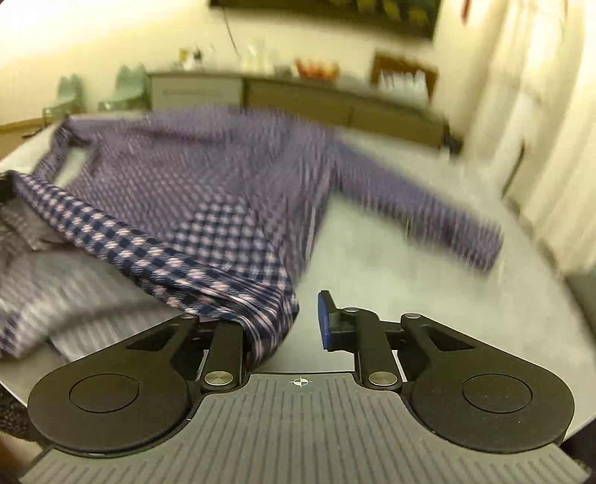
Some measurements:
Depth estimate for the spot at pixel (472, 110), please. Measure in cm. 160.9 cm
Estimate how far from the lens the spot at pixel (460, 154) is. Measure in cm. 168.4 cm
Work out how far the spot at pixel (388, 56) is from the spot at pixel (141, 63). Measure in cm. 173.4 cm
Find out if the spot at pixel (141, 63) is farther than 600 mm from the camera yes
